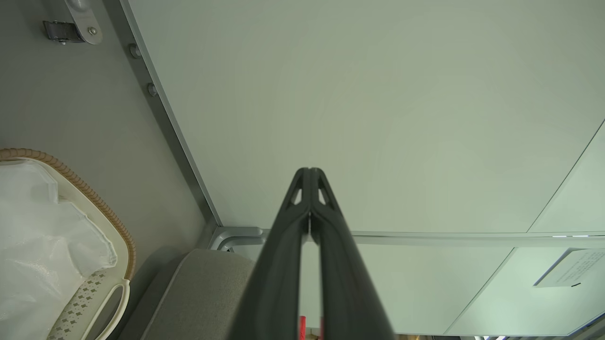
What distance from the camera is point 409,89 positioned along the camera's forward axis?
52.7 cm

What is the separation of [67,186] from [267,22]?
1.492 ft

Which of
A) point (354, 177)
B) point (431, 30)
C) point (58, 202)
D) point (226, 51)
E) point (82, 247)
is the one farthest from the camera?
point (354, 177)

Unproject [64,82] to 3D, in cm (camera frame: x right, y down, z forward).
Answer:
(-46.5, -15.1, 42.2)

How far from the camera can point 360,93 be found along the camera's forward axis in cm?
54.7

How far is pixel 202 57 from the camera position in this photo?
53.4 cm

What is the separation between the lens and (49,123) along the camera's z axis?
0.397 m

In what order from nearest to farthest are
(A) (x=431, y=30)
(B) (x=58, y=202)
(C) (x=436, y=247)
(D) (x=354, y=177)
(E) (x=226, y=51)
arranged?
(B) (x=58, y=202)
(A) (x=431, y=30)
(E) (x=226, y=51)
(D) (x=354, y=177)
(C) (x=436, y=247)

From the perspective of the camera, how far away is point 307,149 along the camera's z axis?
660 millimetres

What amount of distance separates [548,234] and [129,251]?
121.1 cm

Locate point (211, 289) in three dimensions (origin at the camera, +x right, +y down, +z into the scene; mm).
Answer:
(-221, 313, 547)

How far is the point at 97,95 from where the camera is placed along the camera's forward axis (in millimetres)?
493

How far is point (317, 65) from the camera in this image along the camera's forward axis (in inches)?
20.56

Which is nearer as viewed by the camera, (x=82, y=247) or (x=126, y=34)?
(x=82, y=247)

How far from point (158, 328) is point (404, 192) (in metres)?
0.724

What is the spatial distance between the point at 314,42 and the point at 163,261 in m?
0.749

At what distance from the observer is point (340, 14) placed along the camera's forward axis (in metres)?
0.459

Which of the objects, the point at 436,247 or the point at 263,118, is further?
the point at 436,247

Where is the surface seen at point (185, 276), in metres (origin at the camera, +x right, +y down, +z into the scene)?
(-0.299, 0.297, 0.575)

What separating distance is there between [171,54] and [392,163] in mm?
633

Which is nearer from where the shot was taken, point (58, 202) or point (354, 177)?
point (58, 202)

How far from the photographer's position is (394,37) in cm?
46.9

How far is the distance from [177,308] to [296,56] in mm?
635
